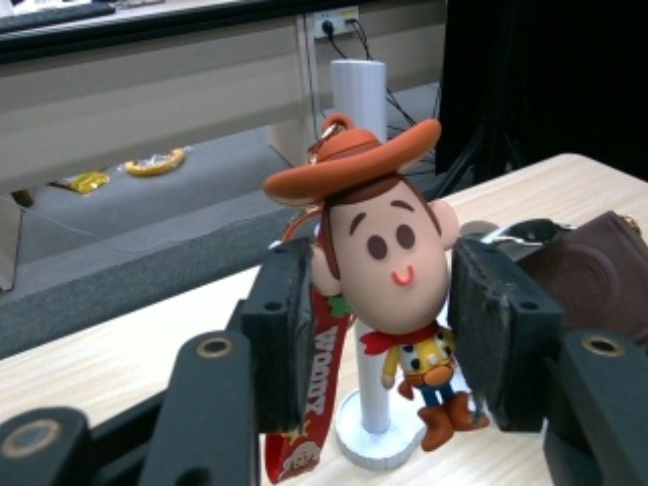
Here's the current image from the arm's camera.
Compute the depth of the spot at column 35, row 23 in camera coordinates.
97.5 cm
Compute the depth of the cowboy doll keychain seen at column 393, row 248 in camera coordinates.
9.3 cm
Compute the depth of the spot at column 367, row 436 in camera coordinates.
29.5 cm
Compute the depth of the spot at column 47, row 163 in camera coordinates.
119.6 cm
